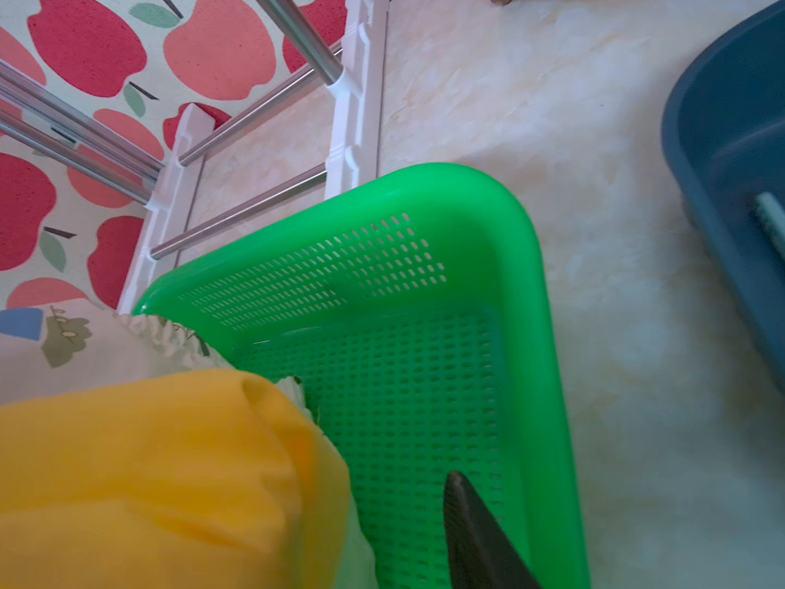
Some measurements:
Is the blue tray at (777,97) on the gripper's right or left side? Going by the photo, right.
Checking: how far is the blue tray at (777,97) from my camera right now? About 177 mm from the camera.
From the wrist camera's point of view, how high or low is the blue tray at (777,97) relative to the gripper's aim? The blue tray at (777,97) is 87 mm up.
